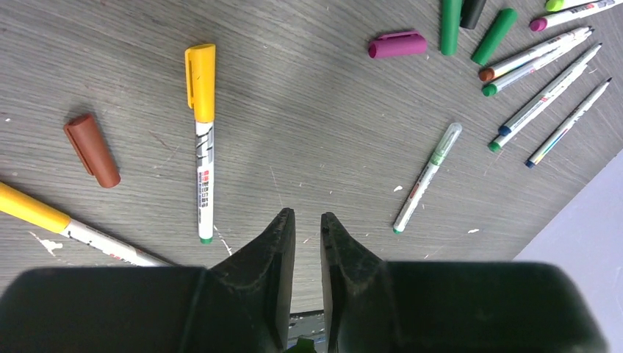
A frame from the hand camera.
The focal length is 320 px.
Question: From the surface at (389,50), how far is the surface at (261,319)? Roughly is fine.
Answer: approx. 8 inches

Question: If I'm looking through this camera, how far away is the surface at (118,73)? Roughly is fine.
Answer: approx. 6 inches

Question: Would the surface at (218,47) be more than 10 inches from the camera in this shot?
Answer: nope

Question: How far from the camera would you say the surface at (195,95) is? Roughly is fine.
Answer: approx. 7 inches

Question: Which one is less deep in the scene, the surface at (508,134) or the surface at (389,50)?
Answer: the surface at (389,50)

